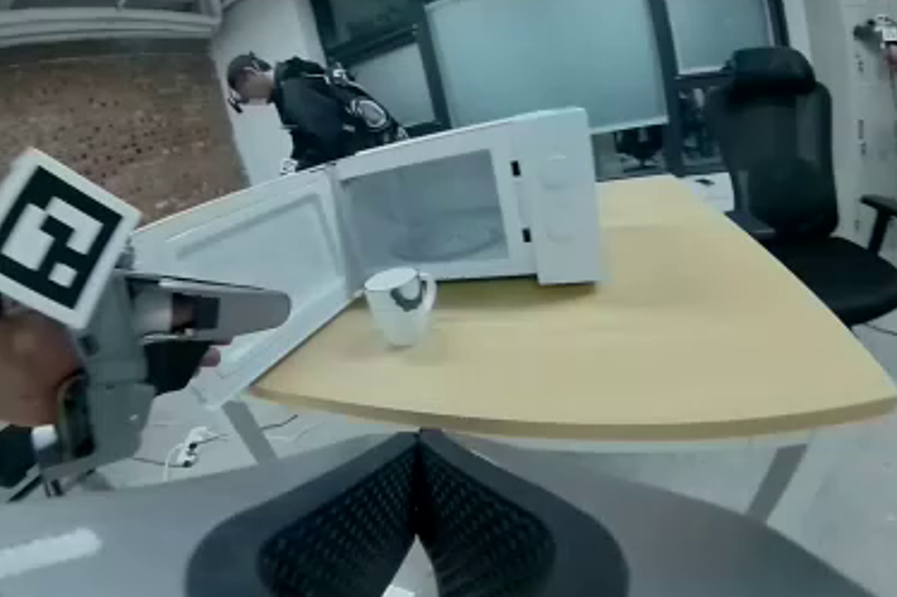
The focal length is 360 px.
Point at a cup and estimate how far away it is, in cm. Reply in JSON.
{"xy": [399, 303], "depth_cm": 46.3}
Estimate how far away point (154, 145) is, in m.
2.545
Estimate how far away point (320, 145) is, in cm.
157.9
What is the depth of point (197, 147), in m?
2.915
